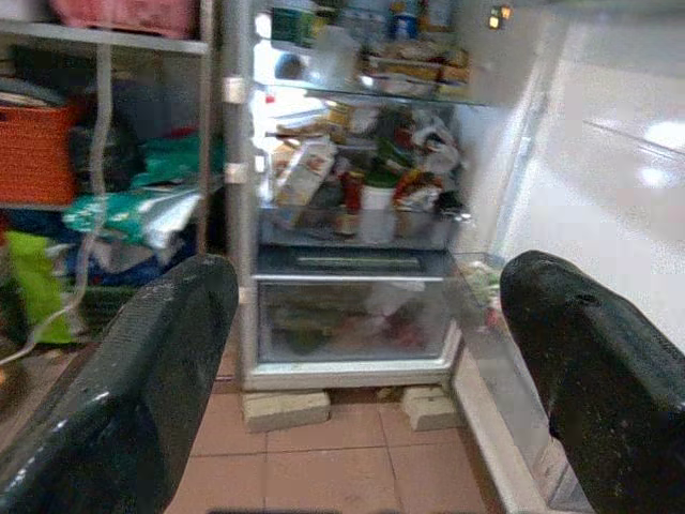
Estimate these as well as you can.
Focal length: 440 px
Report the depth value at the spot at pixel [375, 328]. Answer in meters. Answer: 1.014
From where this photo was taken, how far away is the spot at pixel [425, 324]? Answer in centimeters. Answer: 102.4
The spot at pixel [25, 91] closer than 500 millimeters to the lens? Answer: no
